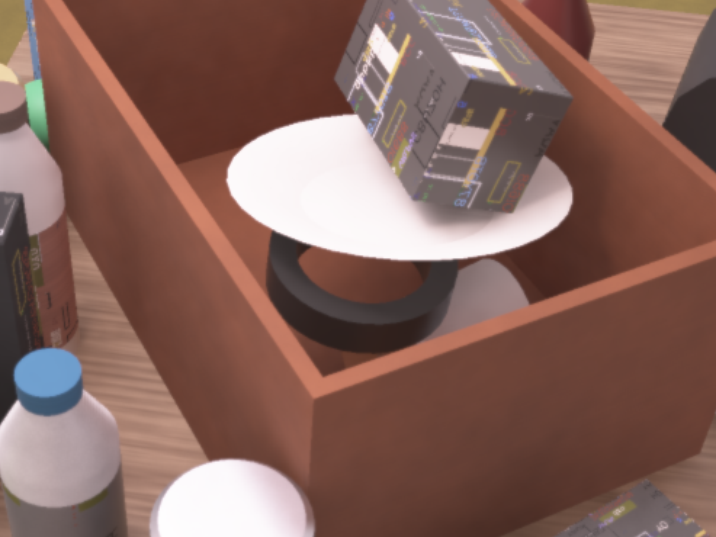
closer one (the surface at (423,176), the bottle located at (63,488)):
bottle located at (63,488)
nearer item, the surface at (95,171) vs the surface at (298,437):
surface at (298,437)
distance camera to the surface at (90,417) (inches):
24.0
viewer distance to the plate located at (369,205) (inches):
29.7
less depth (the surface at (190,163) vs the surface at (587,401)):
surface at (587,401)
distance camera to the surface at (23,234) (inches):
26.0
